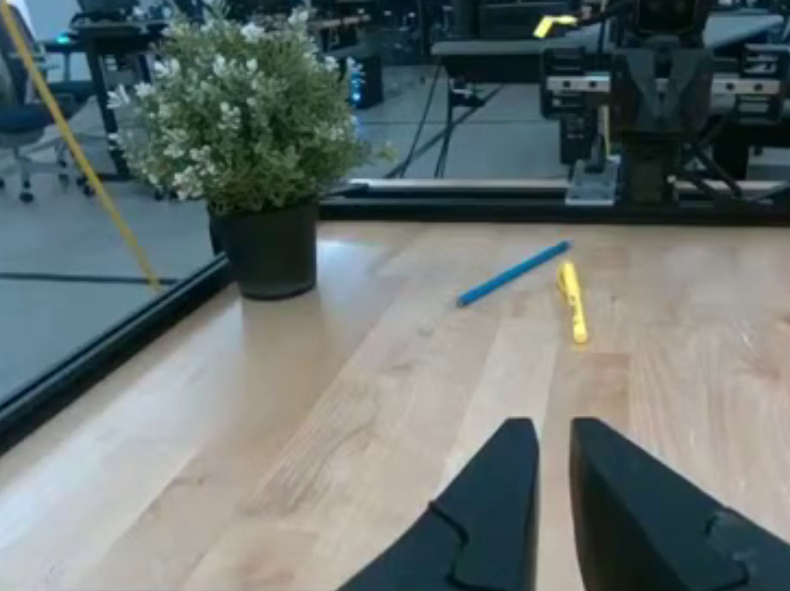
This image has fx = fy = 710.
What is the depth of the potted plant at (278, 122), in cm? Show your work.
Real size: about 14.3 cm
Opposite edges: (195, 197), (339, 69)
Size in pixels = sqrt((339 - 195)^2 + (197 - 69)^2) = 193 px
Depth = focal length * real size / size in pixels = 710 * 14.3 / 193 = 52.6 cm
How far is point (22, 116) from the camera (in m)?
3.993
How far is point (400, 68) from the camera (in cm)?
524.7
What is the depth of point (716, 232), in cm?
69.5
